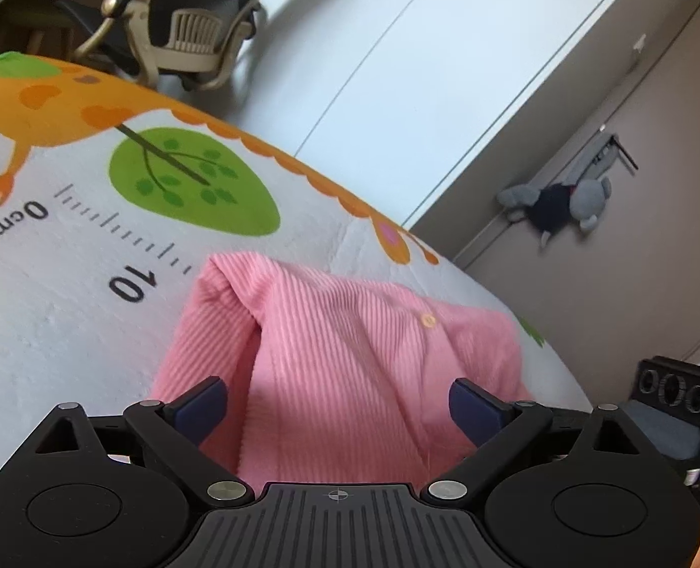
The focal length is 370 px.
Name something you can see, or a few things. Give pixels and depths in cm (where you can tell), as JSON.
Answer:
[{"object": "grey stuffed toy", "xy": [561, 201], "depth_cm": 98.1}, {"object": "printed play mat", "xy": [60, 261], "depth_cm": 17.2}, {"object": "beige office chair", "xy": [190, 31], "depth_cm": 74.0}, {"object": "pink ribbed garment", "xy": [361, 356]}]

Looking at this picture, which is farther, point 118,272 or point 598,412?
point 118,272

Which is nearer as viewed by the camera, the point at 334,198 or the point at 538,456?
the point at 538,456

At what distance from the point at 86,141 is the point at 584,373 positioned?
1.413 meters

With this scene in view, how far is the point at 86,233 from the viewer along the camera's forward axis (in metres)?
0.196

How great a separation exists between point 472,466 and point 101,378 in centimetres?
16.1

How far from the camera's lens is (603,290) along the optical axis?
1.029 metres

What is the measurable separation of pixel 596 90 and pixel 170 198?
1.183 m

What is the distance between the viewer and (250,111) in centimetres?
110.1

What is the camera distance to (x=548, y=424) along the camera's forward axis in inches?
3.39

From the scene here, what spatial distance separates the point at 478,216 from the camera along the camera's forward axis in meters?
1.107

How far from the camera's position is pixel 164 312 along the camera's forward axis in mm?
191

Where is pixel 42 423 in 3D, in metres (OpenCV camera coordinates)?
(-0.081, 0.037, 0.068)

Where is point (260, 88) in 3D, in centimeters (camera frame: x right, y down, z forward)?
(-28.2, -63.2, 106.4)

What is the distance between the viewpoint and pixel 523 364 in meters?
0.431

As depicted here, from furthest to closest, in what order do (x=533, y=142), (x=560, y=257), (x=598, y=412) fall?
(x=560, y=257) > (x=533, y=142) > (x=598, y=412)

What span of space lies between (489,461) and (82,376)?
6.66 inches

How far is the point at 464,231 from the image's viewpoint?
1145 mm
